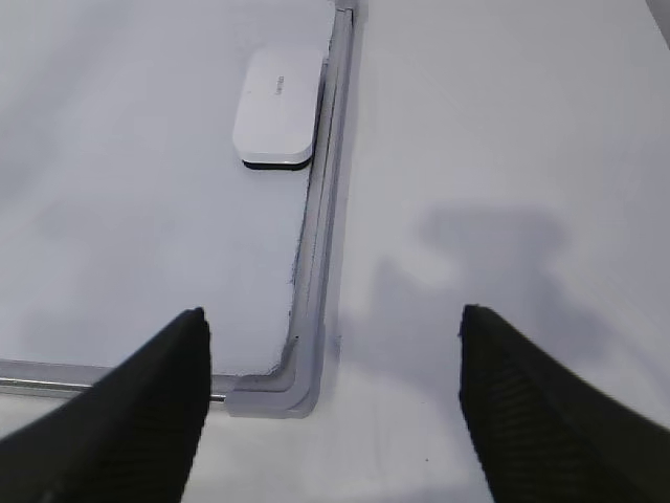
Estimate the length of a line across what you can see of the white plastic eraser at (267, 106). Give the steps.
True span ≈ 6.3 cm
Endpoints: (238, 103), (316, 111)
Apparent span = √((316 − 238)² + (111 − 103)²) = 78 px
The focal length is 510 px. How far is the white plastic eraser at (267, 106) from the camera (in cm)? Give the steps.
Distance from the camera = focal length × true span ÷ apparent span = 510 × 6.3 ÷ 78 = 41.2 cm
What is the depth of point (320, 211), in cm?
37.6
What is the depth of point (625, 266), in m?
0.355
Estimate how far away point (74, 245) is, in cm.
36.8
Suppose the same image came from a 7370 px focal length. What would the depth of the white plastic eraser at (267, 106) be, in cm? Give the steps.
Distance from the camera = focal length × true span ÷ apparent span = 7370 × 6.3 ÷ 78 = 595.3 cm
